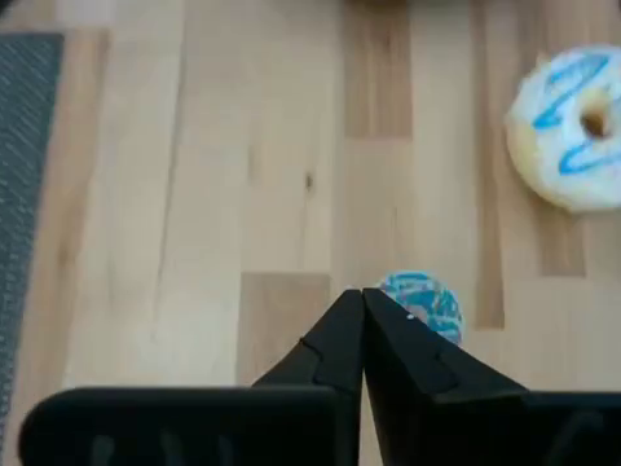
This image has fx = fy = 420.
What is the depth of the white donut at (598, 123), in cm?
20.9
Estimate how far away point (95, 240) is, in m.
0.223
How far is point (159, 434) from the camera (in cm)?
3.5
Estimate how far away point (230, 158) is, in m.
0.230
